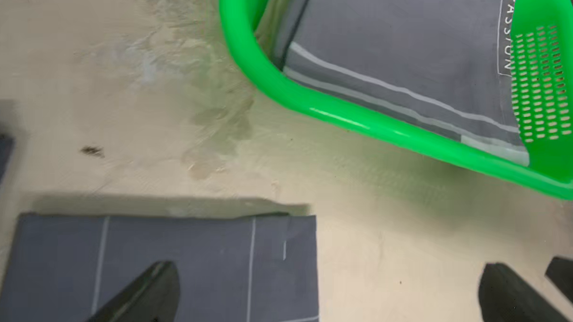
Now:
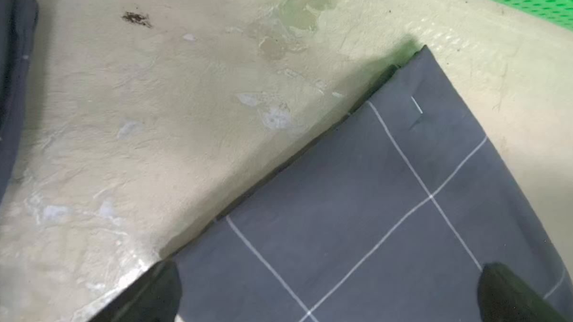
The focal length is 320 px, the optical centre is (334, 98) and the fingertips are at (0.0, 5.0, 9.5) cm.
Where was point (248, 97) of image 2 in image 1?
[177, 210]
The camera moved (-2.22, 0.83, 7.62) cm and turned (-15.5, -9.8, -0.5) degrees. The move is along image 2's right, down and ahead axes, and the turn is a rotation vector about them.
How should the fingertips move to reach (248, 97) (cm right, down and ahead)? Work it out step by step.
Match in image 1: (177, 210)
Lens distortion: small, but non-square pixels can throw off triangulation
Depth by eye: about 17.4 cm
Right of the camera = (x - centre x) * depth / focal length = (248 - 334) * 17.4 / 320 = -4.7 cm
Down from the camera = (y - centre y) * depth / focal length = (97 - 98) * 17.4 / 320 = -0.1 cm
From the fingertips = (right, down, depth) - fingertips = (-4.7, -0.1, 17.4) - (0.0, 5.0, 9.5) = (-4.7, -5.1, 7.9) cm
Between the fingers? no
